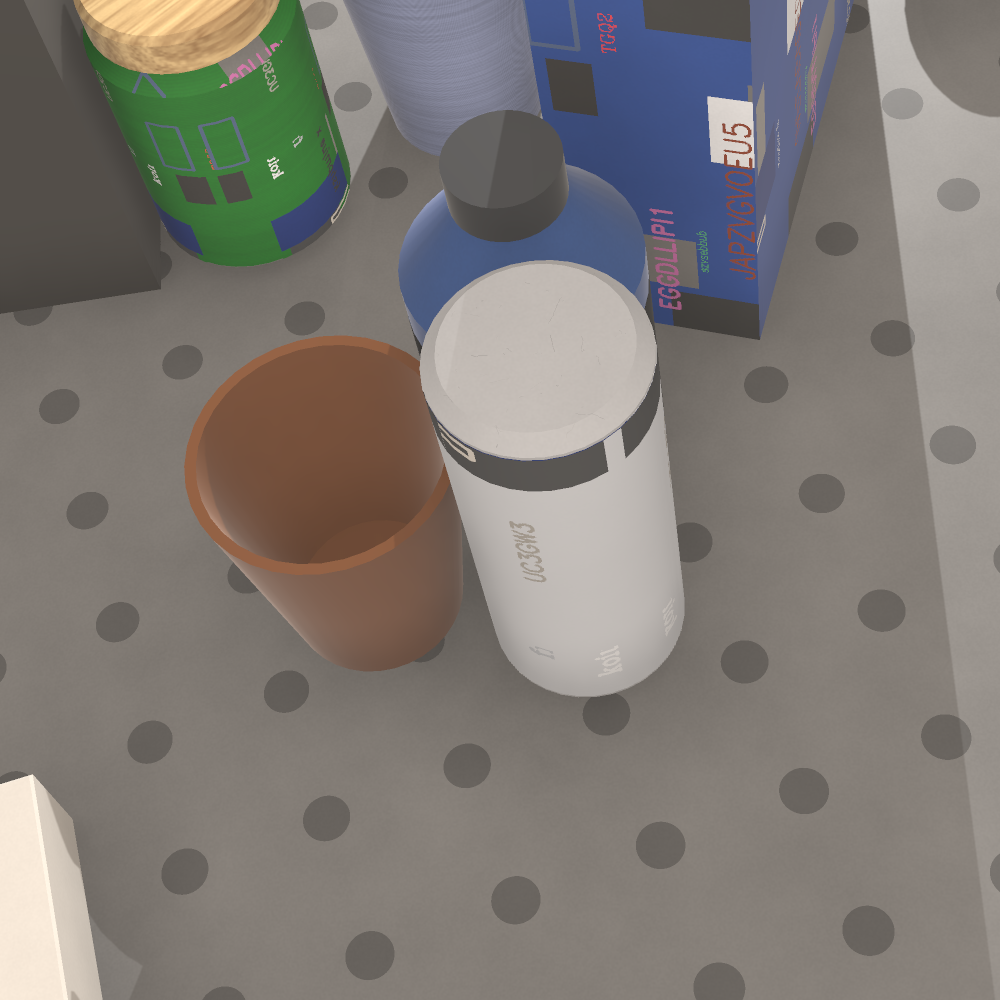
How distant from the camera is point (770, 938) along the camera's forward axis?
1.630 feet

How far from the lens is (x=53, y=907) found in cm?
49.1

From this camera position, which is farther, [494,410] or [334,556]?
[334,556]

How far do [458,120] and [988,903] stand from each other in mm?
288

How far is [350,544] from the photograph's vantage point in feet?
1.857

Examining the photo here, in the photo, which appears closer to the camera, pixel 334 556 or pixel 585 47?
pixel 585 47

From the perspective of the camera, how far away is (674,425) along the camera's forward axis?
0.576 meters

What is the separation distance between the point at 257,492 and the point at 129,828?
0.322 ft

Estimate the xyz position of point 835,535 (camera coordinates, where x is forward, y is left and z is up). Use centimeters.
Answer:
(55.1, -9.4, -1.0)

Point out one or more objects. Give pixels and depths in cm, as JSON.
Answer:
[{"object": "can", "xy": [560, 471], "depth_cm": 43.0}]

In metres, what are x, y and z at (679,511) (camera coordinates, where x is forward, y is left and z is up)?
(0.562, -0.051, -0.003)

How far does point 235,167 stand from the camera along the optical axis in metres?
0.579

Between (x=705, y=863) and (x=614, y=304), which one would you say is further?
(x=705, y=863)

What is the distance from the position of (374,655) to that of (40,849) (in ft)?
0.334

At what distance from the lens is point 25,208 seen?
0.587 metres

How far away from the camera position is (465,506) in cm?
46.4

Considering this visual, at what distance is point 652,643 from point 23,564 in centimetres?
19.3

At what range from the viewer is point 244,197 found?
0.590 metres
